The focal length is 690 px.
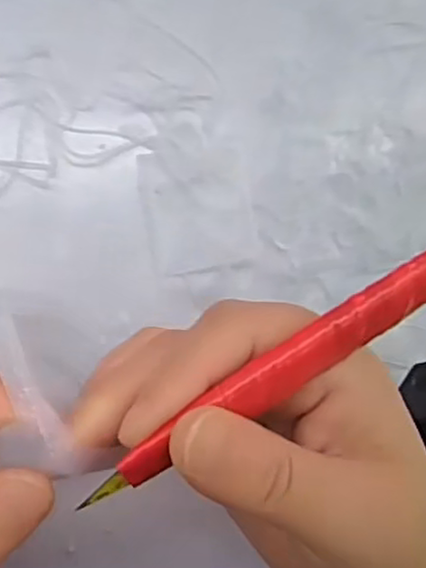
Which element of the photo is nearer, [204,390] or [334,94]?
[204,390]

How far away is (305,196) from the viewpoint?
0.994 feet

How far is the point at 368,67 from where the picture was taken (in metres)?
0.311

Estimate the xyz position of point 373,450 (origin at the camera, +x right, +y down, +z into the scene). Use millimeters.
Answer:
(40, 43, 178)

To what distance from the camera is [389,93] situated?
313mm

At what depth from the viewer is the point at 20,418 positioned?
157 mm

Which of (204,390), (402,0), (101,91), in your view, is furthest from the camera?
(402,0)

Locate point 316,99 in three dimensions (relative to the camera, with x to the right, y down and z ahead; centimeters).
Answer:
(4.2, -7.7, 30.4)

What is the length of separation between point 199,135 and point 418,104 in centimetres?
9.8

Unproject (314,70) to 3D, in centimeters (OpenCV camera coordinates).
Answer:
(4.2, -9.0, 30.4)

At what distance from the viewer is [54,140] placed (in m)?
0.280

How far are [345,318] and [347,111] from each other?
16.6 cm

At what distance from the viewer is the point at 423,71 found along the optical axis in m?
0.317

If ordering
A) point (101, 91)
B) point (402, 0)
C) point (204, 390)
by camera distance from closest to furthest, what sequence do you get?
1. point (204, 390)
2. point (101, 91)
3. point (402, 0)

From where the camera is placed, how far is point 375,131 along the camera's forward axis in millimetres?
312

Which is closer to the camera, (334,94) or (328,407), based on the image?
(328,407)

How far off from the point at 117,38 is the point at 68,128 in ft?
0.137

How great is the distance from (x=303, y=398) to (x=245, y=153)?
0.142 meters

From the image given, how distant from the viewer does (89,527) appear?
0.924 ft

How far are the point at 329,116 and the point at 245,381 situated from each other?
0.177m

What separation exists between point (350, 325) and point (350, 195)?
5.92 inches

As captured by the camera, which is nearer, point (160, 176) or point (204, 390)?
point (204, 390)

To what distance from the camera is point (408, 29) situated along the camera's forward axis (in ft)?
1.038
